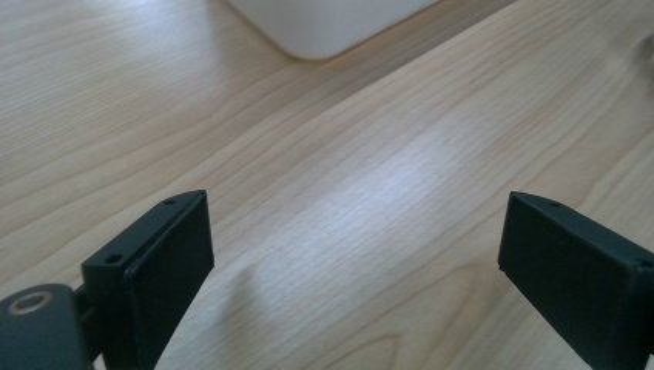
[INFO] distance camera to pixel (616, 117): 16 cm
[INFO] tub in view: yes
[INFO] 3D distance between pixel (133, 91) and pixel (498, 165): 18 cm
